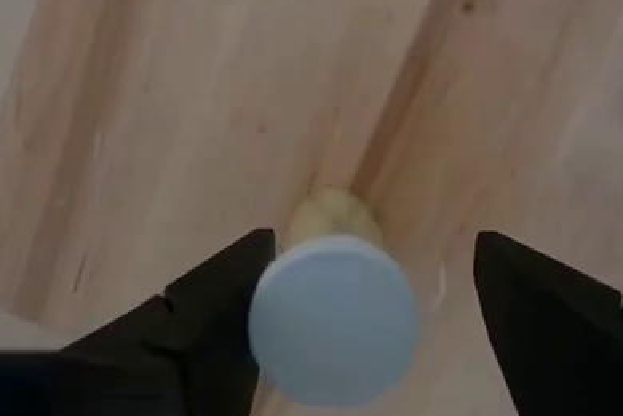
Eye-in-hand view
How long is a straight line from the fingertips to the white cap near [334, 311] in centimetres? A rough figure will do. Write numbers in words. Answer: Three centimetres
